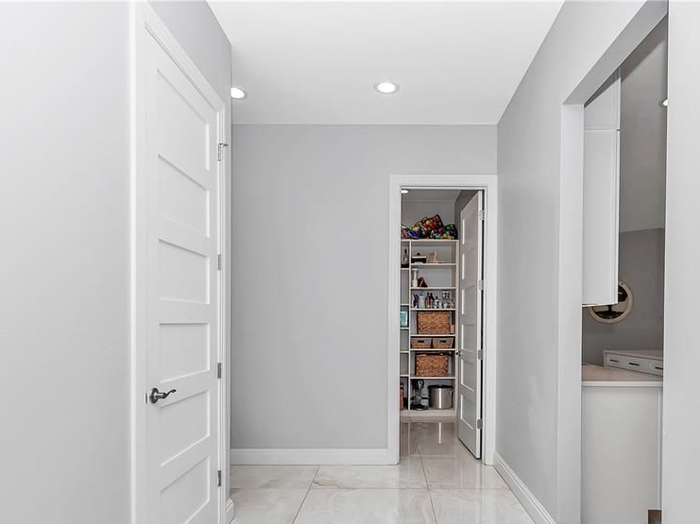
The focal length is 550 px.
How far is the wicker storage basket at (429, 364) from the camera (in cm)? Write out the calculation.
Endpoints: (414, 365), (449, 365)
Physical size ≈ 41.8 cm
Size in the image = 449 − 414 = 35 px
Depth = focal length × physical size / size in the image = 550 × 41.8 / 35 = 656.9 cm
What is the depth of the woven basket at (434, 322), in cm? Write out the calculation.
Endpoints: (416, 322), (451, 322)
Physical size ≈ 41.8 cm
Size in the image = 451 − 416 = 35 px
Depth = focal length × physical size / size in the image = 550 × 41.8 / 35 = 656.9 cm
